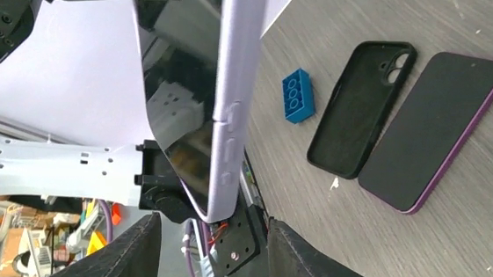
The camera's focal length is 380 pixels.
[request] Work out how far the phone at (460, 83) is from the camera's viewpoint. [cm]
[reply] 32.9 cm
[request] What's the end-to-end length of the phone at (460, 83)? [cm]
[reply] 14.6 cm
